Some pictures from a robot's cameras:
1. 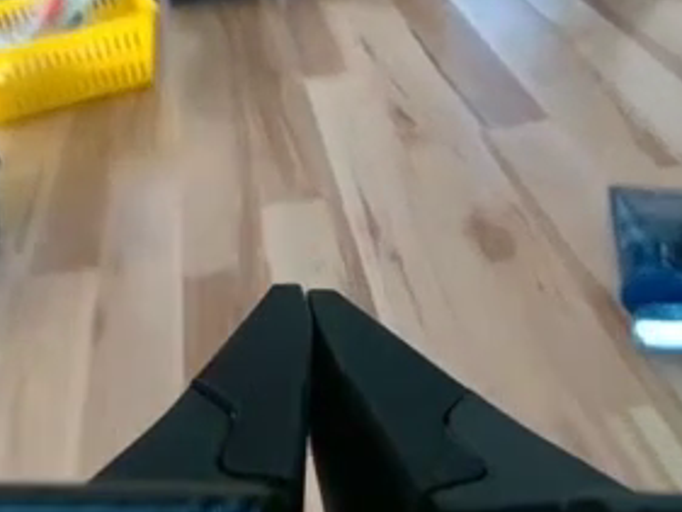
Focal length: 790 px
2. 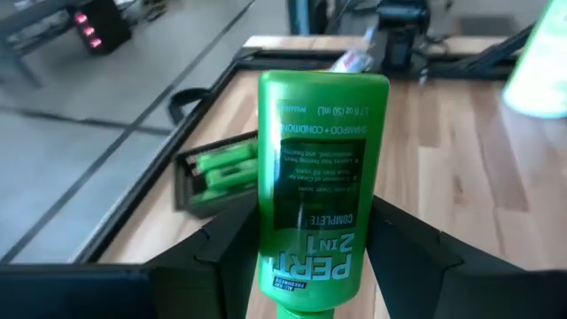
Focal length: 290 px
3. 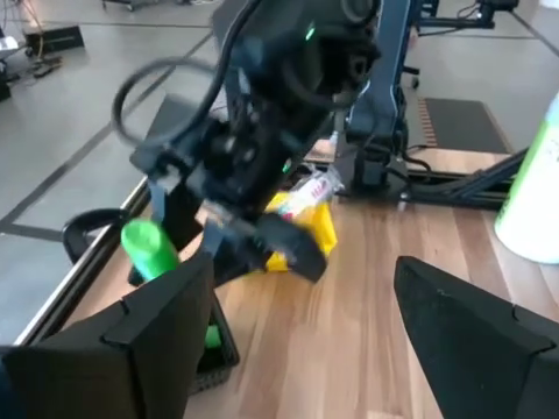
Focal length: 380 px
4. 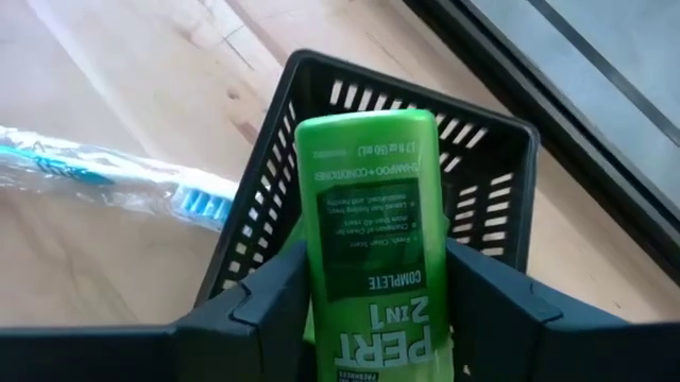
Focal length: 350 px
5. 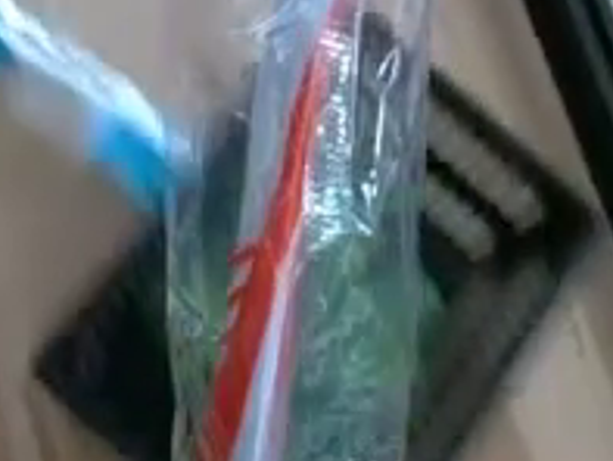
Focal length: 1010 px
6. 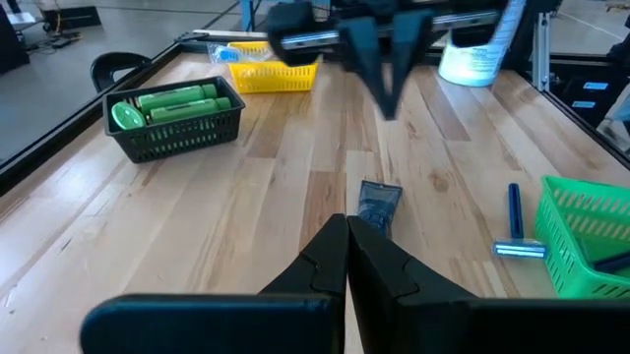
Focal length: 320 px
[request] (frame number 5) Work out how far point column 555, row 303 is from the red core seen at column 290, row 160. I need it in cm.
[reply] 21.7
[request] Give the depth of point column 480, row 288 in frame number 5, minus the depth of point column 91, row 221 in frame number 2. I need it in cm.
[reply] -120.7
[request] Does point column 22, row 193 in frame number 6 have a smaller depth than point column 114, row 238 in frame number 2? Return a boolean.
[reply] True
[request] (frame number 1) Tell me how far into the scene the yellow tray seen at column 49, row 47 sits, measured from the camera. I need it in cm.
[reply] 50.3
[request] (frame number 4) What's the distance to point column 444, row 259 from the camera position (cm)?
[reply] 9.1
